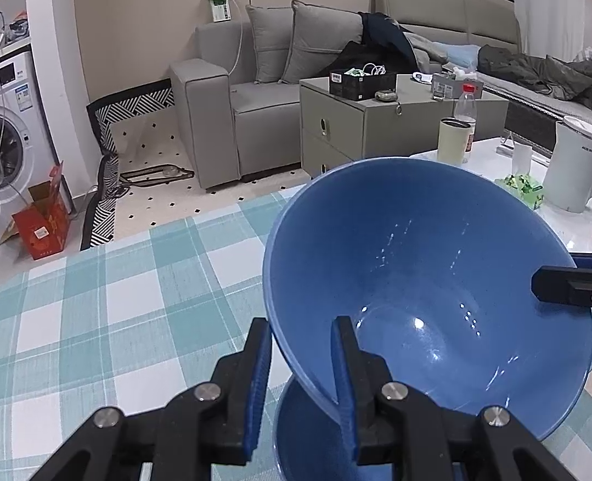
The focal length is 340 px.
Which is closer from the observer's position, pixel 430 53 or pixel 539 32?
pixel 430 53

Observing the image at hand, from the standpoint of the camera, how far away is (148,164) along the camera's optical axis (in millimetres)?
1759

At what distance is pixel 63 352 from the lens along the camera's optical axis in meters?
0.31

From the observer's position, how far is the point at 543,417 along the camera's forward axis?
9.8cm

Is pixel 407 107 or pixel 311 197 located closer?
pixel 311 197

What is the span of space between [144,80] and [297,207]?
1986 mm

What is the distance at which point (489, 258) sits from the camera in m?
0.18

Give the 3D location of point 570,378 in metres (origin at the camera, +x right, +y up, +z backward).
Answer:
(0.124, -0.062, -0.104)

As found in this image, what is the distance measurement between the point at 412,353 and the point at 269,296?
0.352 ft

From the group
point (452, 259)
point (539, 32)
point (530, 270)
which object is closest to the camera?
point (530, 270)

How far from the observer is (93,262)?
0.44 meters

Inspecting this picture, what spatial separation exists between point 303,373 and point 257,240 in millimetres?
368

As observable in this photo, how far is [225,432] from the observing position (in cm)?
6.8

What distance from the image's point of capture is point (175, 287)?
399mm

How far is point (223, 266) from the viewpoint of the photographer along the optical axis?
42.7 cm

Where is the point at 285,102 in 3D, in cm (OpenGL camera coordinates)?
(-4.9, 59.6, -137.0)

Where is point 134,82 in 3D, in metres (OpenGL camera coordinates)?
(-0.953, 0.921, -1.654)

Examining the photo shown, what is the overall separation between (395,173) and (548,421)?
0.504 feet

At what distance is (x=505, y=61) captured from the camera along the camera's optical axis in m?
1.70

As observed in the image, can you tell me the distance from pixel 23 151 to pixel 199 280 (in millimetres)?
1387

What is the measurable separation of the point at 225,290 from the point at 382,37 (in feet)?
5.33

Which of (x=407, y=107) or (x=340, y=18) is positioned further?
(x=340, y=18)

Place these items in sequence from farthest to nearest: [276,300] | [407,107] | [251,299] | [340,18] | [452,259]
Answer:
[340,18]
[407,107]
[251,299]
[452,259]
[276,300]
